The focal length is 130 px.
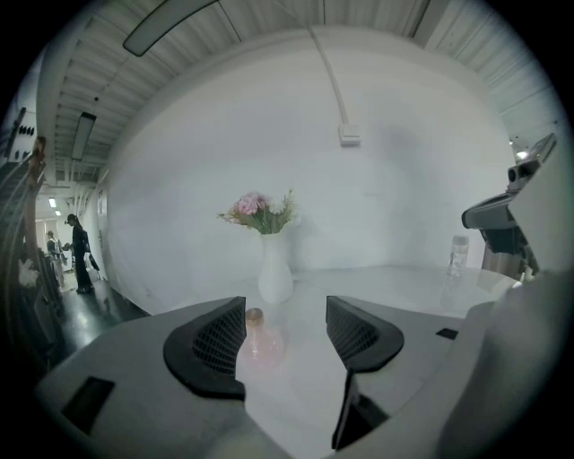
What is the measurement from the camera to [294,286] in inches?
18.38

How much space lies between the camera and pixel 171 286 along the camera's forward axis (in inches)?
33.28

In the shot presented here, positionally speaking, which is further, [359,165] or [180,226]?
[180,226]

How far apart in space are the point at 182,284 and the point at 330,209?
1.103 meters

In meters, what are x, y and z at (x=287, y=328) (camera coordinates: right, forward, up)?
(0.001, 0.265, -0.225)

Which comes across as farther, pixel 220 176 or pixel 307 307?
pixel 220 176

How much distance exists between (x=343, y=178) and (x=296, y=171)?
0.690ft

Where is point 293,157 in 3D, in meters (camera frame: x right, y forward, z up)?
(0.030, 0.568, 0.324)

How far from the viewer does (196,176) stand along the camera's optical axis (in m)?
0.680

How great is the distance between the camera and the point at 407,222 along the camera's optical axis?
49.8cm

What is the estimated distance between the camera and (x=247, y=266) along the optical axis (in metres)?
0.671

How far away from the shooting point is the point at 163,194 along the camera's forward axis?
2.488 feet

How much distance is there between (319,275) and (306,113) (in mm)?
749

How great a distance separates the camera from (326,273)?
0.543 meters

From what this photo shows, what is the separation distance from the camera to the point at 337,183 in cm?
54.6

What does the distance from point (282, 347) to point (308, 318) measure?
0.319 ft

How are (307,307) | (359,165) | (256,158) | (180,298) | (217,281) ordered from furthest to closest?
(180,298)
(217,281)
(256,158)
(359,165)
(307,307)

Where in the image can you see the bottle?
[259, 339]
